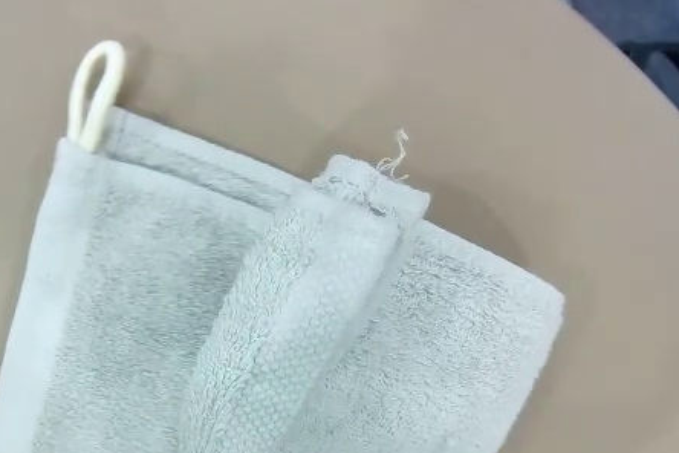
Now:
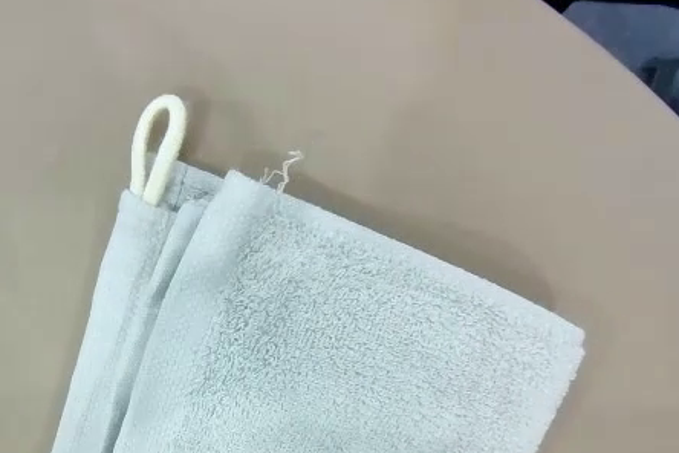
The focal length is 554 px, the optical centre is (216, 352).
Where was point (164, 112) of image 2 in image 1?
[103, 57]
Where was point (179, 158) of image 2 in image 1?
[116, 103]
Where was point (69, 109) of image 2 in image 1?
[8, 58]
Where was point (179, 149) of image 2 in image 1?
[115, 94]
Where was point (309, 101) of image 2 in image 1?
[255, 46]
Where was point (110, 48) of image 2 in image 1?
out of view
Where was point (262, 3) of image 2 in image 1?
out of view
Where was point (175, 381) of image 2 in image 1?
[113, 338]
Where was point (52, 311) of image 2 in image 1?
out of view
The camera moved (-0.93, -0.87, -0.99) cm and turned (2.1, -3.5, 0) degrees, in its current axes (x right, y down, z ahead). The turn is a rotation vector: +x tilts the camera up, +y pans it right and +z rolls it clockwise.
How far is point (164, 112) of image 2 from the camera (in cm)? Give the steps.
Same point in image 1: (103, 57)
Lens distortion: too large to triangulate
Depth by eye ≈ 18.4 cm
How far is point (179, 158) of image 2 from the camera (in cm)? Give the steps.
Same point in image 1: (116, 103)
Lens distortion: too large to triangulate
Depth by eye ≈ 18.8 cm
